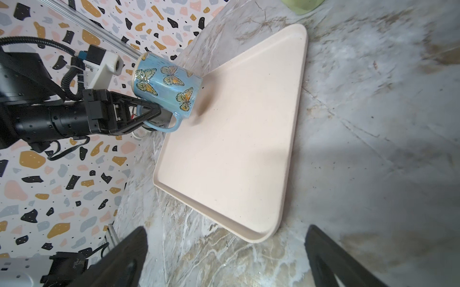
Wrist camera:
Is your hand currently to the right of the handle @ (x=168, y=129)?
Yes

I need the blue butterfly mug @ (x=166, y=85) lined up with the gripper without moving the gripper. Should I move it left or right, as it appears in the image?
Right

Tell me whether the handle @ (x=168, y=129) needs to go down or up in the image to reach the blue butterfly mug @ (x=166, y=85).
Up

